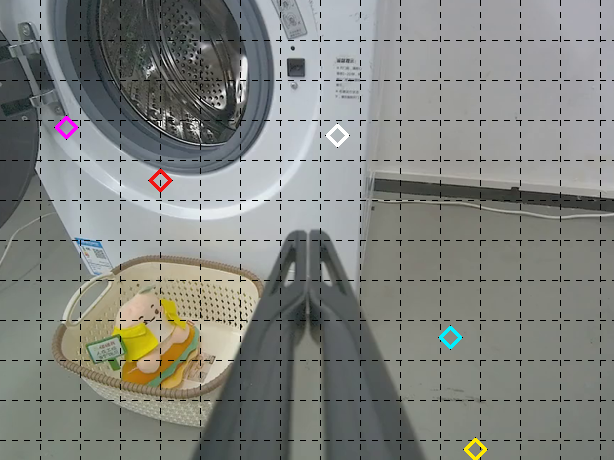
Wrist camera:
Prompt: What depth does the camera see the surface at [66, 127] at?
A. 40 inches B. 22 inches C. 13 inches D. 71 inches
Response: B

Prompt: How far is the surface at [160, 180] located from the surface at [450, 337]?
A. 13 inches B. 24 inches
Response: B

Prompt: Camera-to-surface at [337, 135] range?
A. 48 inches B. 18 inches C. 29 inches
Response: B

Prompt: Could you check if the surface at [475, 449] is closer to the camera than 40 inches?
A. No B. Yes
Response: B

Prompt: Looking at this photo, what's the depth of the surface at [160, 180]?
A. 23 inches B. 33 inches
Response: A

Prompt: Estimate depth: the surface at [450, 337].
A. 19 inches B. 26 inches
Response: B

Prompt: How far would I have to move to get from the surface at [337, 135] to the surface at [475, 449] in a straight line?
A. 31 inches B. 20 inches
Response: B

